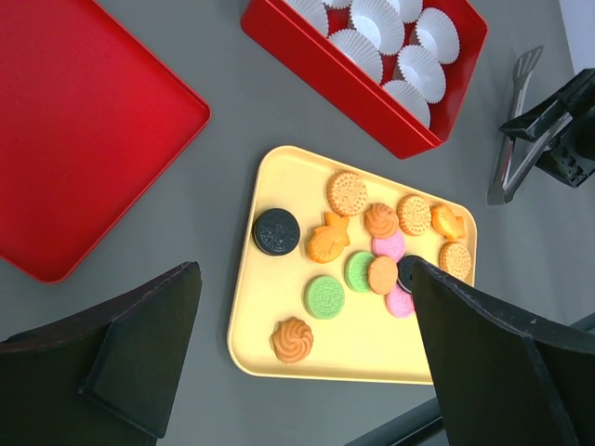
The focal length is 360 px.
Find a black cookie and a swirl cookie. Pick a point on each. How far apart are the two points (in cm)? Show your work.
Black cookie: at (275, 231), depth ~ 34.4 cm
Swirl cookie: at (292, 338), depth ~ 34.0 cm
Difference in the image plane ~ 10.2 cm
Depth difference = 34.4 - 34.0 = 0.4 cm
Distance = sqrt(difference in the image plane**2 + depth difference**2) = sqrt(10.2**2 + 0.4**2) = 10.2 cm
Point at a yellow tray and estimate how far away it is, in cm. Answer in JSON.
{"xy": [364, 344], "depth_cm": 39.2}
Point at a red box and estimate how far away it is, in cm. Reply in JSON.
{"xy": [270, 20], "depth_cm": 33.8}
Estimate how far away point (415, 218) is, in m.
0.43
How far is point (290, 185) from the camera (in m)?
0.37
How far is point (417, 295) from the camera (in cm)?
13.9
